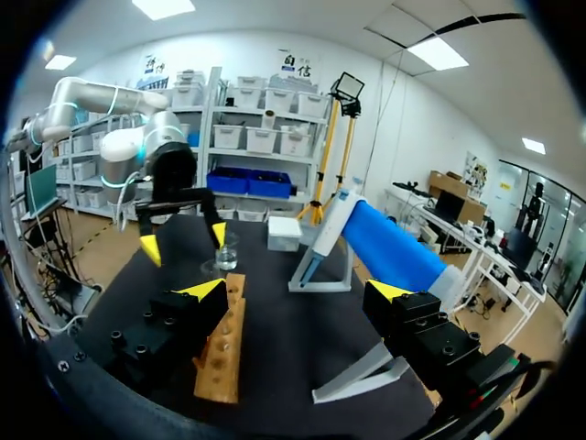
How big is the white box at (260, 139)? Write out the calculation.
Real size: about 25.4 cm
Edges: (247, 138), (275, 142)
Size in the image = sqrt((275 - 247)^2 + (142 - 138)^2) = 28 px
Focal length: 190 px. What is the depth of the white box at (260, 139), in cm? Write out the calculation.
Distance = focal length * real size / size in the image = 190 * 25.4 / 28 = 172.4 cm
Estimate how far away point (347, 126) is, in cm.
222.9
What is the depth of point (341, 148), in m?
2.326
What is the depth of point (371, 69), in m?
1.975
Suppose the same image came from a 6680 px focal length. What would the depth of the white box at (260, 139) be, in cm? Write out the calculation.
Distance = focal length * real size / size in the image = 6680 * 25.4 / 28 = 6059.7 cm
